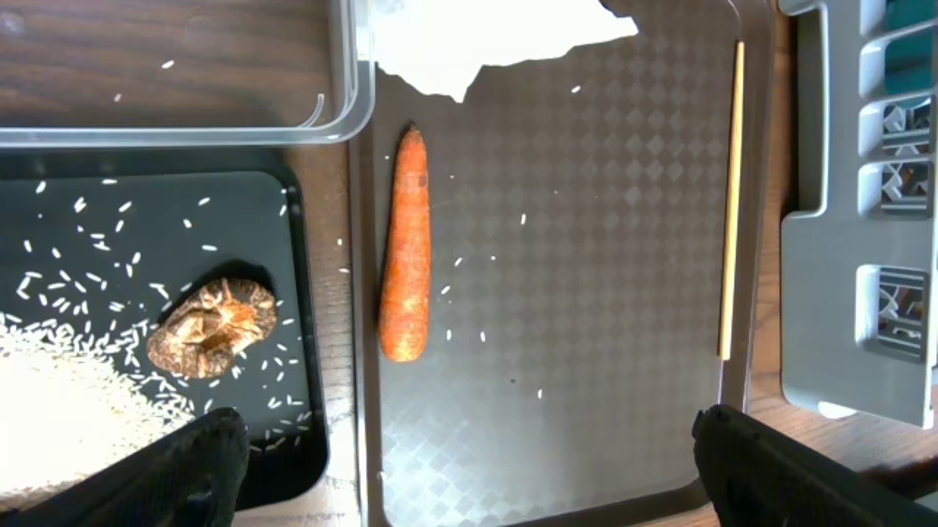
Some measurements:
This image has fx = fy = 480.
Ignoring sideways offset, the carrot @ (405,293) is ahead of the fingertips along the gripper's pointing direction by 16.9cm.
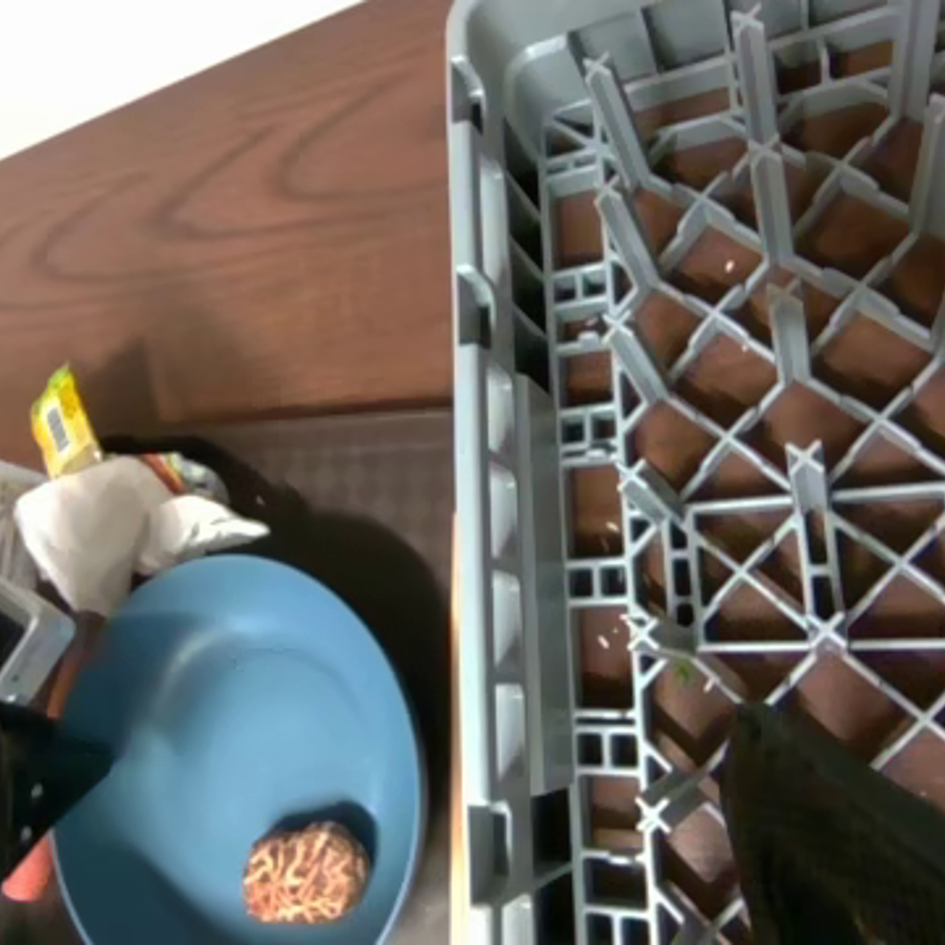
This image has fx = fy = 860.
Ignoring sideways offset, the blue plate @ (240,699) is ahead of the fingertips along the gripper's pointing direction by 27.4cm.
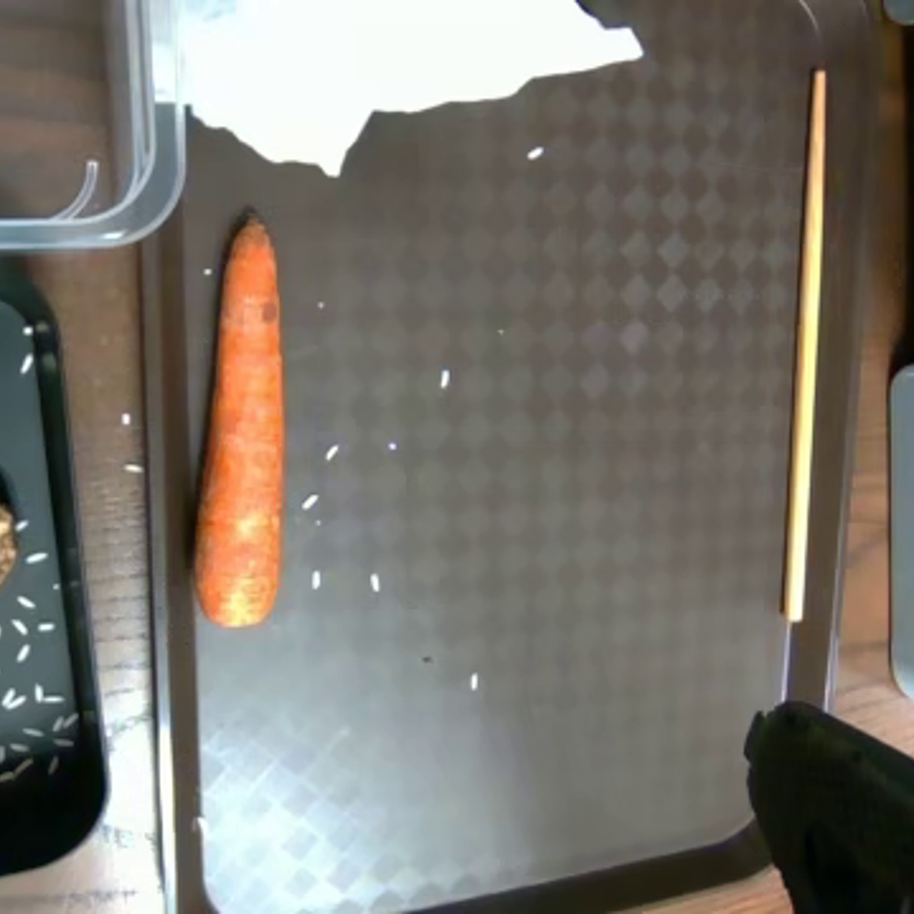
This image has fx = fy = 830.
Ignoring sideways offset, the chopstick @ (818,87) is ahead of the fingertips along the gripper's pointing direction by 31.6cm.
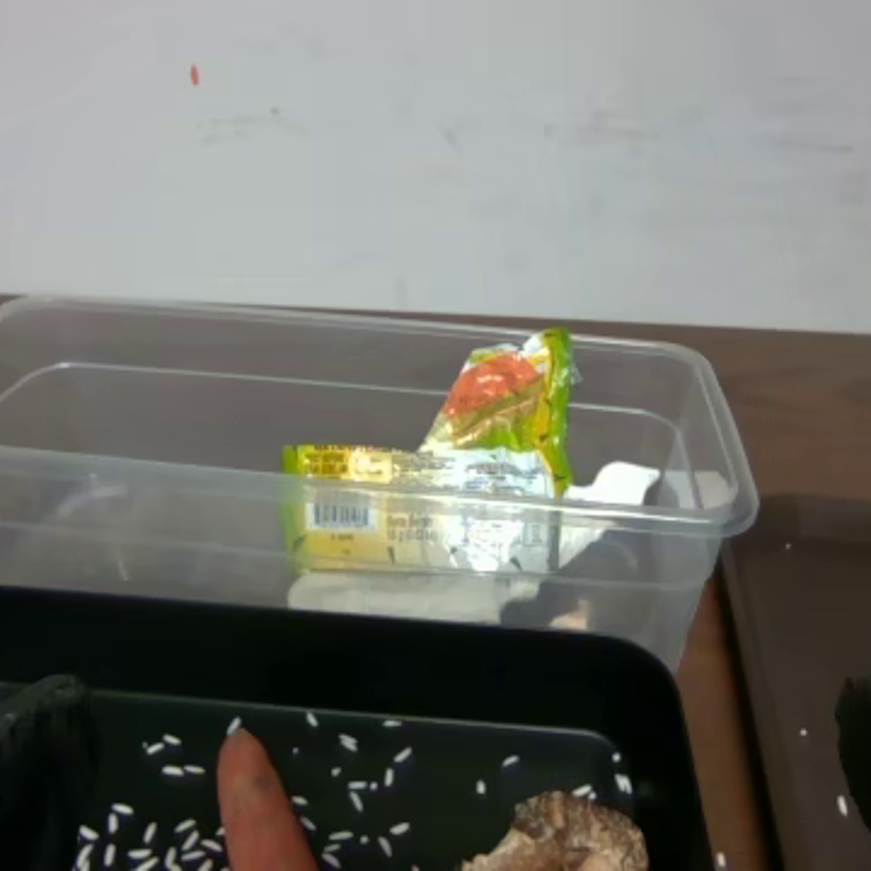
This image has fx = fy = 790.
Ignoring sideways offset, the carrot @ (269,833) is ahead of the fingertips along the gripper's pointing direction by 8.4cm.
